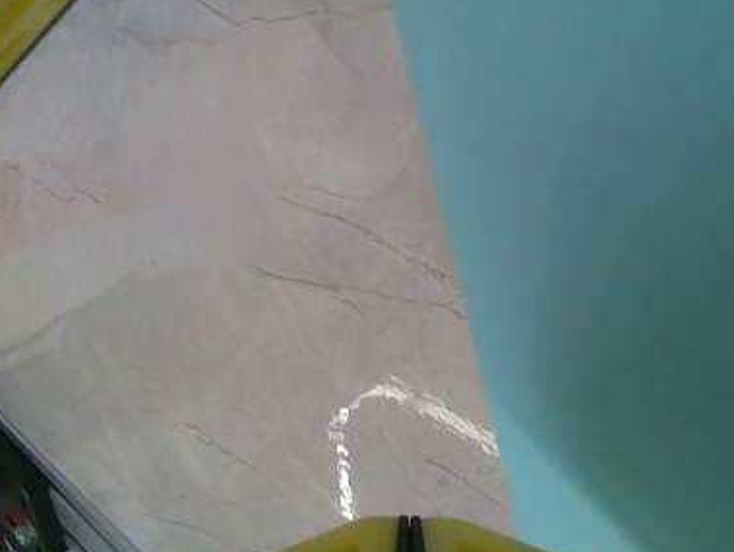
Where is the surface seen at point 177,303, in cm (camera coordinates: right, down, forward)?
(-4.8, 0.7, 19.4)

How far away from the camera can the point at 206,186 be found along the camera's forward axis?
0.163 metres

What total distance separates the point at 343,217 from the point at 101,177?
0.302 ft

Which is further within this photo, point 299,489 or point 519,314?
point 299,489

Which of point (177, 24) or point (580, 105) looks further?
point (177, 24)

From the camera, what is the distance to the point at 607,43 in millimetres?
87

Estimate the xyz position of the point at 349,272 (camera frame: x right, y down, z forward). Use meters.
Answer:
(-0.003, -0.001, 0.138)

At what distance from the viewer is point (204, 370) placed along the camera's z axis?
0.197m

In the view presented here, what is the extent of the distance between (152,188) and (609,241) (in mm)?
118

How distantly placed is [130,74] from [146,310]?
68 mm

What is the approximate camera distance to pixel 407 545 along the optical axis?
0.276 feet

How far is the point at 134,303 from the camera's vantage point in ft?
0.700

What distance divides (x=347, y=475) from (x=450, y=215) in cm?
7.5

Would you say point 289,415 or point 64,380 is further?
point 64,380

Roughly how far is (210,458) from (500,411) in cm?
11.7

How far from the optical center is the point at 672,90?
0.273ft

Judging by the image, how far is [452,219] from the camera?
0.376 ft

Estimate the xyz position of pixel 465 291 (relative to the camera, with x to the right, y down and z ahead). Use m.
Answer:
(0.015, 0.002, 0.118)

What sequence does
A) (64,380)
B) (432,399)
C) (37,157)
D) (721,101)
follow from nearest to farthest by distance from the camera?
1. (721,101)
2. (432,399)
3. (37,157)
4. (64,380)

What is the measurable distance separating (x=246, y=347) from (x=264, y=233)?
0.035 metres

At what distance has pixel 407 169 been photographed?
0.386ft

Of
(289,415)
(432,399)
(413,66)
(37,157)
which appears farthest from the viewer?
(37,157)

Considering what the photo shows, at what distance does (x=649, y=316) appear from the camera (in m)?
0.096
